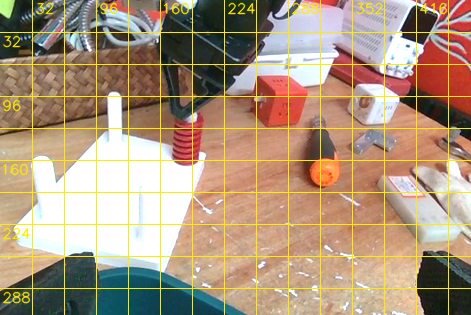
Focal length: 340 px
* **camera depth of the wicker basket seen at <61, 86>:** 37.4 centimeters
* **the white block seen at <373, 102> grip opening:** 7.9 centimeters
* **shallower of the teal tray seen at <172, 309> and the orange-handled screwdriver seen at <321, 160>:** the teal tray
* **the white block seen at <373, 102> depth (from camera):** 55.5 centimeters
